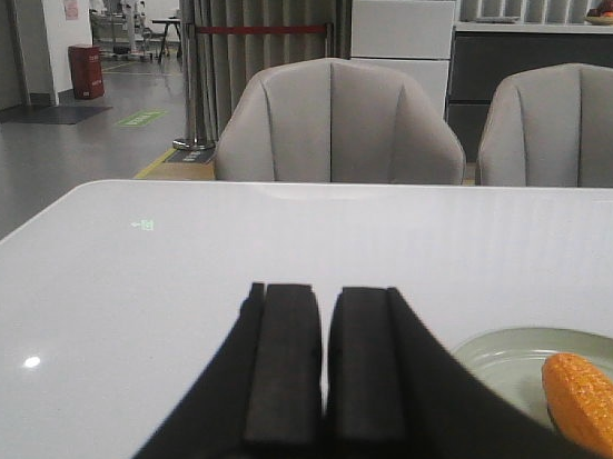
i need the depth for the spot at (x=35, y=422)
39.0 cm.
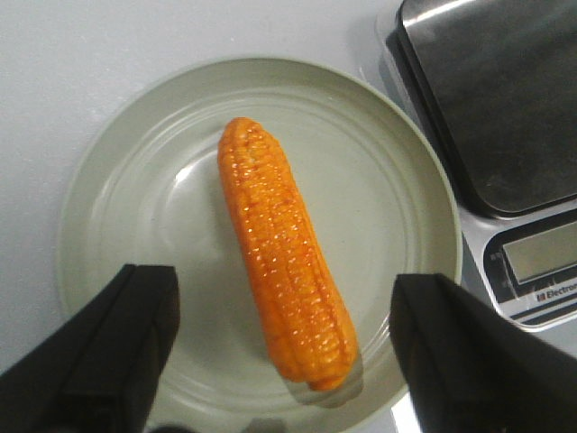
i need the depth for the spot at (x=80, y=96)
26.5 cm.
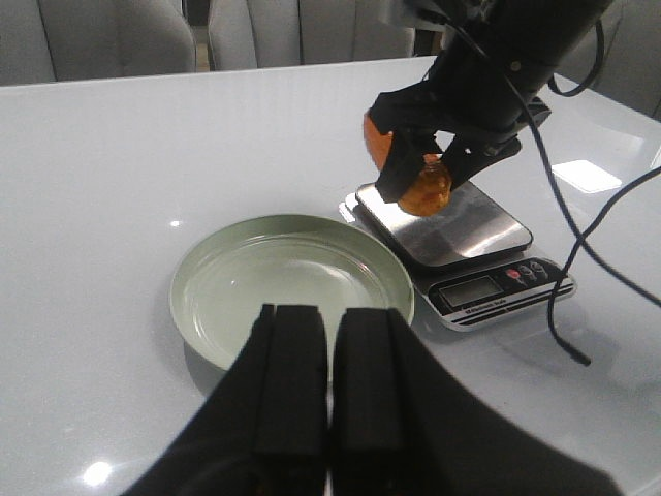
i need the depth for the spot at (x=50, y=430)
32.9 cm.
